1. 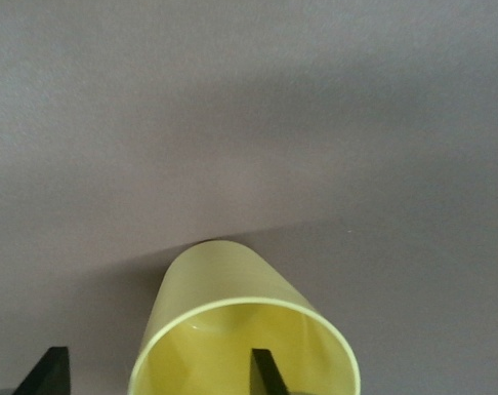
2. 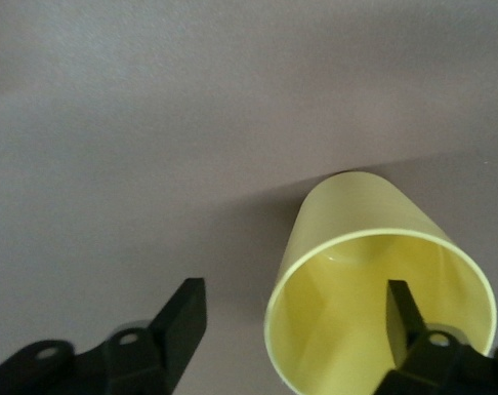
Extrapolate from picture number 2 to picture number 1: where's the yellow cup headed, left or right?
left
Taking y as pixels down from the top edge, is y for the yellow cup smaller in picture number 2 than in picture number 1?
yes
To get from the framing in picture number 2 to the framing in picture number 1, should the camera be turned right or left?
right
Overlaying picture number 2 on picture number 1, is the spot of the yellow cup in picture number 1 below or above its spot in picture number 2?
below
